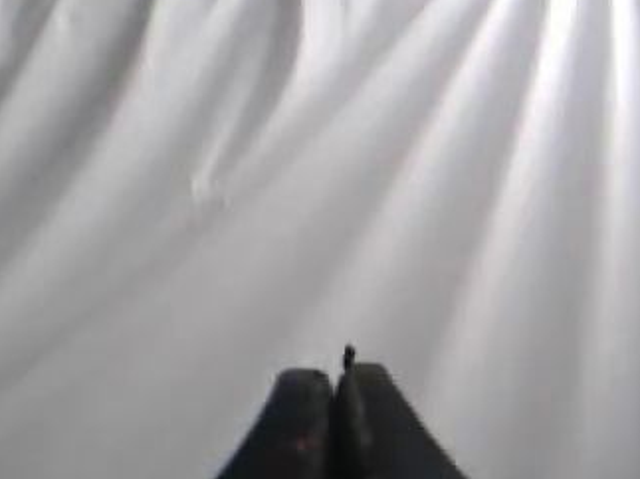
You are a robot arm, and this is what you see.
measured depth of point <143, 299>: 89.7 centimeters
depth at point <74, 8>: 96.9 centimeters
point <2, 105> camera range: 92.8 centimeters
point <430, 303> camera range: 94.6 centimeters
